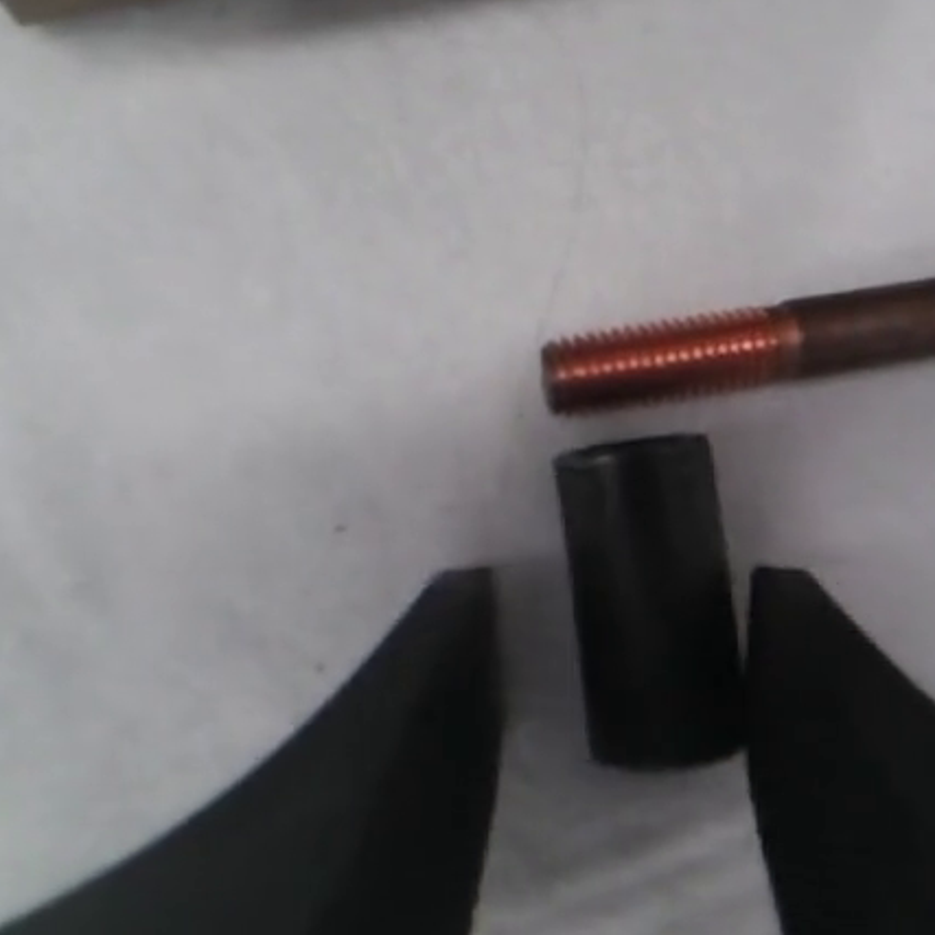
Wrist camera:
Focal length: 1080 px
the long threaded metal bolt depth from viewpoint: 5 inches
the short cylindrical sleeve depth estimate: 5 inches
